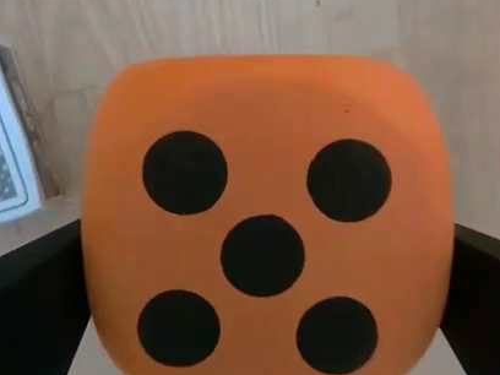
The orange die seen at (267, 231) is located 0.03 m from the end effector's fingertips.
